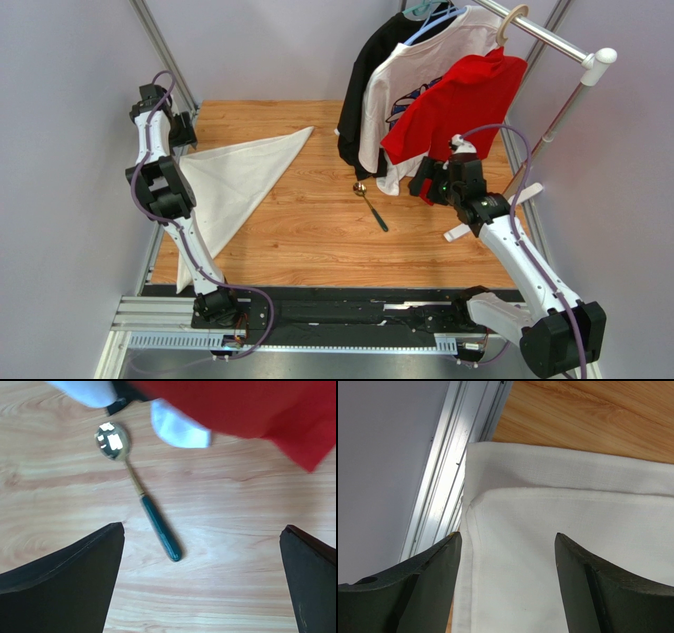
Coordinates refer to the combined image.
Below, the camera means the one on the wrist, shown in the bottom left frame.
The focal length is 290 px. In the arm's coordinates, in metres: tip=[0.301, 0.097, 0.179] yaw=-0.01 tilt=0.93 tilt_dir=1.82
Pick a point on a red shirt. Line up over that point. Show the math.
Red shirt: pixel (255, 383)
Where the gripper would land: (254, 514)
Gap right in the image ~ 0.029 m
Gap up in the image ~ 0.069 m
Image right, in the arm's axes = (cos(yaw), sin(yaw)) = (cos(-0.01), sin(-0.01)) = (1.000, -0.010)
Image up, in the arm's axes = (-sin(yaw), cos(yaw)) = (0.010, 1.000)
Move = gap right * image right + gap up * image up = 0.029 * (1.000, -0.010) + 0.069 * (0.010, 1.000) = (0.030, 0.069) m
Target = tip + move = (0.301, 0.097) + (0.030, 0.069) = (0.331, 0.166) m
Length of the move = sqrt(0.030**2 + 0.069**2) = 0.075 m
Already lined up (within 0.02 m)? 0.075 >= 0.02, so no
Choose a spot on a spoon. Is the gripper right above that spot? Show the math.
Spoon: pixel (137, 488)
Where the gripper would land: (254, 514)
Gap right in the image ~ -0.139 m
Gap up in the image ~ 0.030 m
Image right, in the arm's axes = (cos(yaw), sin(yaw)) = (cos(-0.01), sin(-0.01)) = (1.000, -0.010)
Image up, in the arm's axes = (-sin(yaw), cos(yaw)) = (0.010, 1.000)
Move = gap right * image right + gap up * image up = -0.139 * (1.000, -0.010) + 0.030 * (0.010, 1.000) = (-0.139, 0.031) m
Target = tip + move = (0.301, 0.097) + (-0.139, 0.031) = (0.162, 0.128) m
Length of the move = sqrt((-0.139)**2 + 0.031**2) = 0.142 m
Lined up (within 0.02 m)? 0.142 >= 0.02, so no
